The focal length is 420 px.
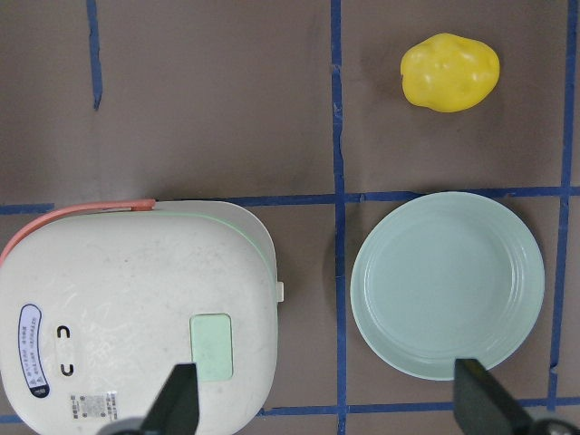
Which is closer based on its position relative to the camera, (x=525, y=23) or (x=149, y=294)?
(x=149, y=294)

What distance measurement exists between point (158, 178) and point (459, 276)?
1.108 feet

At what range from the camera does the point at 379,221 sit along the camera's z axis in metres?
0.45

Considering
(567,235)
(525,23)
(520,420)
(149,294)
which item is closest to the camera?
(520,420)

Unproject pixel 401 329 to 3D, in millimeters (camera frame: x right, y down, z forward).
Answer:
(118, 121, 454)

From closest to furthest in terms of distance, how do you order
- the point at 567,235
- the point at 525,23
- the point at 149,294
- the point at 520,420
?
the point at 520,420
the point at 149,294
the point at 525,23
the point at 567,235

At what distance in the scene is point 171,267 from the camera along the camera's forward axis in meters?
0.27

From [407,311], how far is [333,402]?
0.14m

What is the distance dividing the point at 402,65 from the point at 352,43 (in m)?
0.06

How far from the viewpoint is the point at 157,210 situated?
0.983 ft

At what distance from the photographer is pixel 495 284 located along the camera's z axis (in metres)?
0.45

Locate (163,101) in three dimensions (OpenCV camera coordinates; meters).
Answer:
(-0.133, -0.120, 0.436)

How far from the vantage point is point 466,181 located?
44.4 centimetres

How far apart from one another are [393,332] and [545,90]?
297 millimetres

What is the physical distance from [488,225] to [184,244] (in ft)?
1.05

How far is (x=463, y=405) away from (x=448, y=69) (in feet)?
1.06

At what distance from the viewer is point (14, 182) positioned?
0.45 metres

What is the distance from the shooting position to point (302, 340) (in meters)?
0.47

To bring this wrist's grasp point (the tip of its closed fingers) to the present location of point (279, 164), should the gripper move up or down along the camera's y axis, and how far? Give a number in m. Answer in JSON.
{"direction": "up", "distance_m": 0.113}

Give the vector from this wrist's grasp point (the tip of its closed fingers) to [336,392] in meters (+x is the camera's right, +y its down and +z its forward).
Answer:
(0.039, 0.140, 0.314)

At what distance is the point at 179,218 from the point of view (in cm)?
28.0

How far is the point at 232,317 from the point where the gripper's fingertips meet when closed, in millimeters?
125

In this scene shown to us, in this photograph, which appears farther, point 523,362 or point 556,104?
point 523,362

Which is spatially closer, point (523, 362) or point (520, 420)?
point (520, 420)

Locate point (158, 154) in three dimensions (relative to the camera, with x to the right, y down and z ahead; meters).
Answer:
(-0.140, -0.066, 0.443)

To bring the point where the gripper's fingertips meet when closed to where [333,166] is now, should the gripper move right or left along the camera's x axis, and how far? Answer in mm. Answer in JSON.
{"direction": "right", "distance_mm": 32}

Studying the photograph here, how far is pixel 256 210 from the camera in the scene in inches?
17.67
